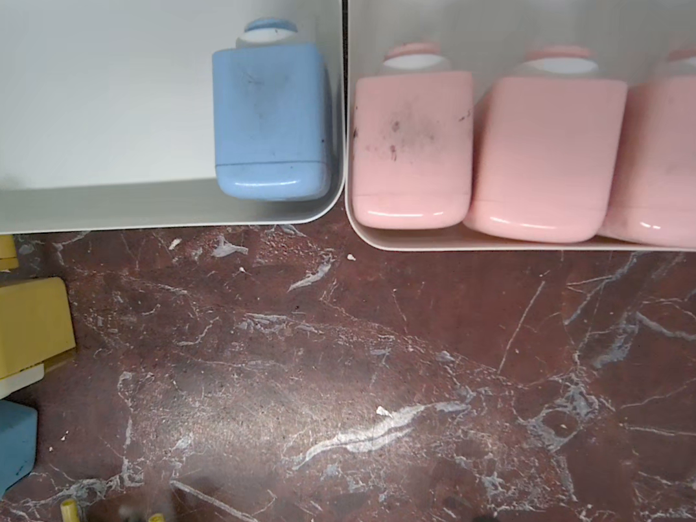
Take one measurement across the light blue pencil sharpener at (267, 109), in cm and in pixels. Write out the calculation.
Physical size ≈ 5.5 cm
Edge pixels: (213, 110), (330, 108)
Apparent size = √((330 − 213)² + (110 − 108)²) = 117 px
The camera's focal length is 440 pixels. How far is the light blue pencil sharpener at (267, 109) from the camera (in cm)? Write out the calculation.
Depth = focal length × physical size ÷ apparent size = 440 × 5.5 ÷ 117 = 20.7 cm
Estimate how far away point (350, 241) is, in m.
0.286
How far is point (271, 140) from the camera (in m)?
0.204
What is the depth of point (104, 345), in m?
0.328
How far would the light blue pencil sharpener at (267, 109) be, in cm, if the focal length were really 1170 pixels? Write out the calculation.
Depth = focal length × physical size ÷ apparent size = 1170 × 5.5 ÷ 117 = 55.0 cm
